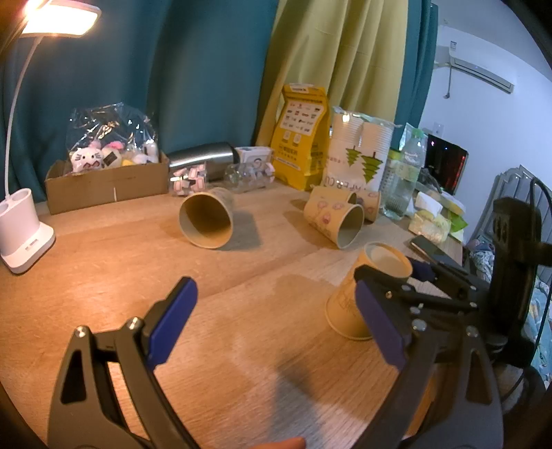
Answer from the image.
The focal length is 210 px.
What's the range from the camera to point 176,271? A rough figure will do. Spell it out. Twenty-two centimetres.
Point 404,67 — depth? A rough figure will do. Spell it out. Seventy-four centimetres.
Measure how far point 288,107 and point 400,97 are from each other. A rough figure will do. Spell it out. Eighty centimetres.
